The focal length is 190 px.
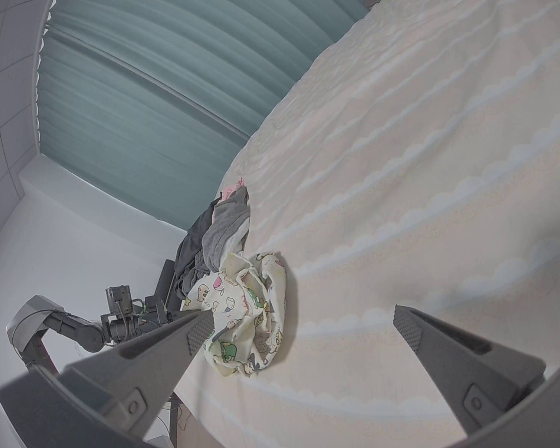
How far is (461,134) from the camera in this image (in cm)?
12.8

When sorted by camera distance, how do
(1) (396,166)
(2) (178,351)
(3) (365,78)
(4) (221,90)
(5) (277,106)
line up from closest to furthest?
(2) (178,351), (1) (396,166), (3) (365,78), (5) (277,106), (4) (221,90)

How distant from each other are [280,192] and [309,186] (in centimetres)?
11.5

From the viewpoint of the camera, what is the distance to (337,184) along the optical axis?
264 mm

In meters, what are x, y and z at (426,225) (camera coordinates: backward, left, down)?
(-0.139, -0.127, 0.003)

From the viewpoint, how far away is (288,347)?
0.699 feet

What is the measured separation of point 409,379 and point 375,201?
0.172 m

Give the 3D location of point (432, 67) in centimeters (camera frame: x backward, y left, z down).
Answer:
(-17.8, -22.2, -23.3)

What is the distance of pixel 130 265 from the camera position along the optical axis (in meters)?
1.952

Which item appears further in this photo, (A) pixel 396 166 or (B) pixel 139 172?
(B) pixel 139 172

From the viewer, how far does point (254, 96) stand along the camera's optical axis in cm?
126.7

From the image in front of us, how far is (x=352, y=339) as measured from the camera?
15.3 cm

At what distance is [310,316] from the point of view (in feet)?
0.678

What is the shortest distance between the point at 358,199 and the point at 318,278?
0.108 m

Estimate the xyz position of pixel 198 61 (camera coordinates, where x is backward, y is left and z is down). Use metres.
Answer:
(-1.054, 0.607, -1.138)

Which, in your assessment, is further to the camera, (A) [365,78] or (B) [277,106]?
(B) [277,106]

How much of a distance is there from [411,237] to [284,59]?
1.457 m

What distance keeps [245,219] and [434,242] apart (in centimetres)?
43.4

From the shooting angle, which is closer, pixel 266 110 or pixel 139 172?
pixel 266 110

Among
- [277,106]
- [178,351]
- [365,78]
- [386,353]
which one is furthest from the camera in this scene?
[277,106]

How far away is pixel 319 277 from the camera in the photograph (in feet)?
0.733

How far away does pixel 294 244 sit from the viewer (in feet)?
0.964

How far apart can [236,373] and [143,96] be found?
188.6cm
